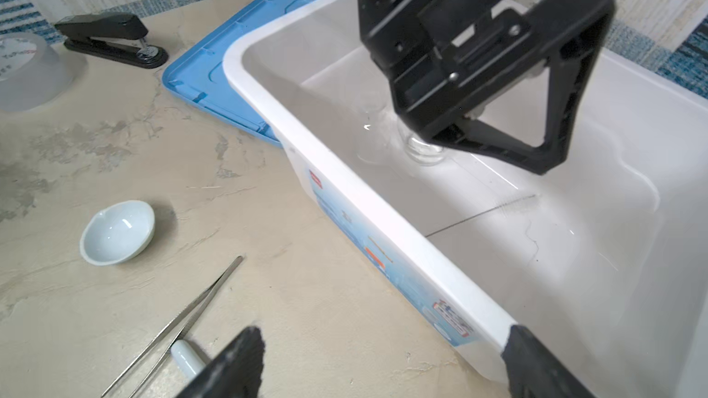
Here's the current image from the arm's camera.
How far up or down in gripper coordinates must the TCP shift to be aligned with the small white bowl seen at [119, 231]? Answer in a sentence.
In the end effector's frame, the vertical correction needed to align with the small white bowl seen at [119, 231] is 10.6 centimetres down.
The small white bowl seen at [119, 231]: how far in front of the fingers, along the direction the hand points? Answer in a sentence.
Only counting the approach direction, the small white bowl seen at [119, 231] is forward of the fingertip plane by 19.9 centimetres.
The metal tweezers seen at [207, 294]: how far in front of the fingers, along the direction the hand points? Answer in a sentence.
Only counting the approach direction, the metal tweezers seen at [207, 294] is forward of the fingertip plane by 15.8 centimetres.
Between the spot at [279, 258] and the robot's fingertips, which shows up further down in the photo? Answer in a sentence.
In the photo, the robot's fingertips appear further down.
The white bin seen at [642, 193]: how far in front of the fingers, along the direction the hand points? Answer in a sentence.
Only counting the approach direction, the white bin seen at [642, 193] is forward of the fingertip plane by 17.4 centimetres.
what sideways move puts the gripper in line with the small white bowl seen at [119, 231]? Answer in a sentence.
The sideways correction needed to align the end effector with the small white bowl seen at [119, 231] is 26.9 centimetres to the left.
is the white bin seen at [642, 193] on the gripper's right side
yes
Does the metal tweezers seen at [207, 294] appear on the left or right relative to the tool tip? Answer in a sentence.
From the hand's current position, the metal tweezers seen at [207, 294] is to the left.
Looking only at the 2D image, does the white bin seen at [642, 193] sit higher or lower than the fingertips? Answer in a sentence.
The white bin seen at [642, 193] is higher in the 2D image.
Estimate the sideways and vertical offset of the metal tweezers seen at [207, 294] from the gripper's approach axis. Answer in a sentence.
The sideways and vertical offset from the gripper's axis to the metal tweezers seen at [207, 294] is 16.9 centimetres to the left and 14.7 centimetres down.
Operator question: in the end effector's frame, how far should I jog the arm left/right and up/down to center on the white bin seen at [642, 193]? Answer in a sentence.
To line the gripper up with the white bin seen at [642, 193] in its own frame, it should move 23.2 centimetres to the right and 5.3 centimetres down.
